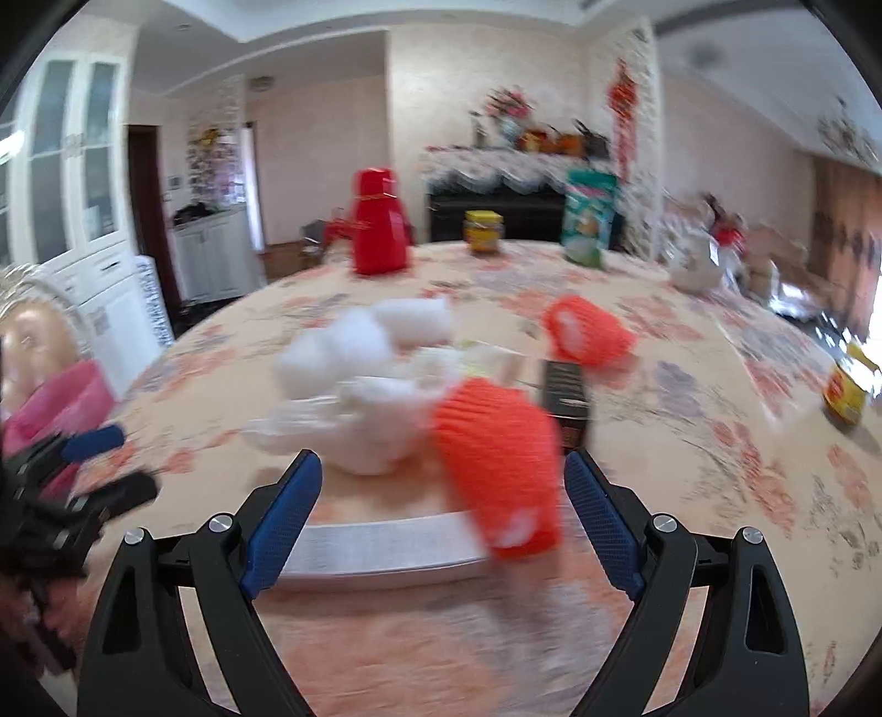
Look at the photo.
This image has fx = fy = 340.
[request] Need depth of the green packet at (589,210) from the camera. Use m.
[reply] 0.69 m
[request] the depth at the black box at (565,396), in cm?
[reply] 25 cm
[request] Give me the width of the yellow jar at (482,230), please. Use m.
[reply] 0.10 m
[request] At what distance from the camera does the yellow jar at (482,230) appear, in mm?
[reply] 796 mm
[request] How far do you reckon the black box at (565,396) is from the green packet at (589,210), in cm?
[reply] 64 cm
